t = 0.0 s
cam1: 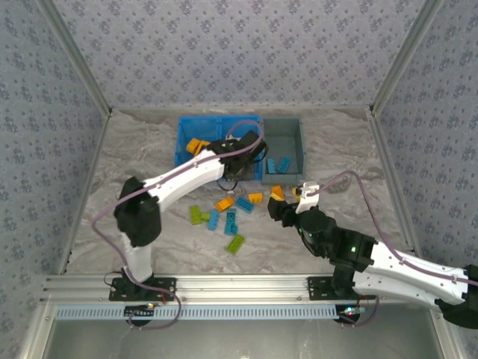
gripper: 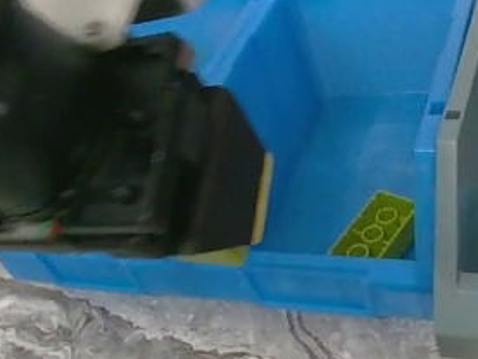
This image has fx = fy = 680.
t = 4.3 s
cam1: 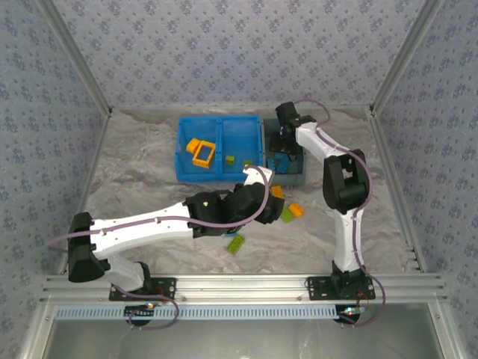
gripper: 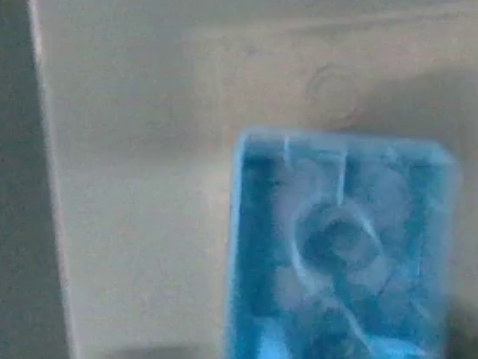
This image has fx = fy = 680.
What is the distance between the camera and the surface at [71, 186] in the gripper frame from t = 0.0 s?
~19.8cm.

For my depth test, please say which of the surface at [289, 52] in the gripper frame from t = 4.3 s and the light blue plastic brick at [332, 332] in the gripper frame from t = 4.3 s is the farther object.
The surface at [289, 52] in the gripper frame from t = 4.3 s.

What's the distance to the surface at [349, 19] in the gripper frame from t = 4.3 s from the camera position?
~13.3cm.

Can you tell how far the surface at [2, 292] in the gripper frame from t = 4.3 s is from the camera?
~13.2cm.

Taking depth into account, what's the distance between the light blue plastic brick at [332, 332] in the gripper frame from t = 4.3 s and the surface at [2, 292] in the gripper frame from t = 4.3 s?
~6.3cm.

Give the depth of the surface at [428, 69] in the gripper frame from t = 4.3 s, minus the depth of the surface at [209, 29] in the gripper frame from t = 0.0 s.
-41.9cm.

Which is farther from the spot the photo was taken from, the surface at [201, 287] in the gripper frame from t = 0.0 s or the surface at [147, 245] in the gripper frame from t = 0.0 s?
The surface at [201, 287] in the gripper frame from t = 0.0 s.

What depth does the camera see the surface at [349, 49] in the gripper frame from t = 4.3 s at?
~13.3cm.

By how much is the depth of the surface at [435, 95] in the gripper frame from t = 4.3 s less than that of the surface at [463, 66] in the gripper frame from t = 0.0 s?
20.4cm.

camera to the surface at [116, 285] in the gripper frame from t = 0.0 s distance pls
~44.0cm.

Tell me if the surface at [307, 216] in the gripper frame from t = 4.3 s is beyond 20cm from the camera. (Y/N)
N.

